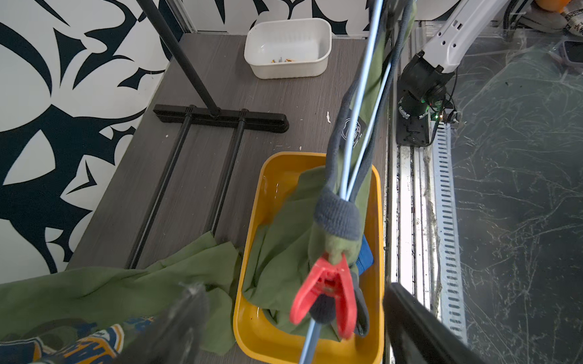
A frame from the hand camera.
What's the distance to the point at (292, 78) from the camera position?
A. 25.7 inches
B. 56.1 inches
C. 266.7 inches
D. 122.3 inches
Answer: A
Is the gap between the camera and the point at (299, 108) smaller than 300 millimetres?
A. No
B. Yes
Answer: A
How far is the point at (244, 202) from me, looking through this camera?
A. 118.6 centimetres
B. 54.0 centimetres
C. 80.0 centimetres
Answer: B
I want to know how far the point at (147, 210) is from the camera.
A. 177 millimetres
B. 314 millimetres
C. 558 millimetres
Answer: C
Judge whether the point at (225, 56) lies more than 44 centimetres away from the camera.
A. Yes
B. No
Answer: A
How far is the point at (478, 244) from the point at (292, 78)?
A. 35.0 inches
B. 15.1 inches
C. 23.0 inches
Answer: C
